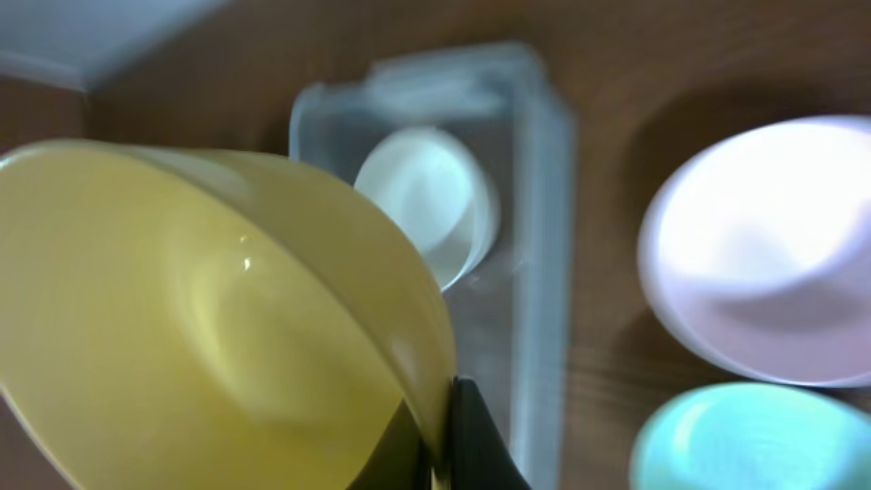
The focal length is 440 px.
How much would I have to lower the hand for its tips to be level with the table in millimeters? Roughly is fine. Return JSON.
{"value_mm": 233}
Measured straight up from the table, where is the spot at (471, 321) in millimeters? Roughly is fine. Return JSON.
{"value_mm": 0}
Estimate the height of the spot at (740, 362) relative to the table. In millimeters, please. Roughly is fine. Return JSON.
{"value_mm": 21}
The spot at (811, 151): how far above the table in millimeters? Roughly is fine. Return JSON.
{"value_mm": 20}
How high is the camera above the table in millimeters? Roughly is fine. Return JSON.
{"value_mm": 308}
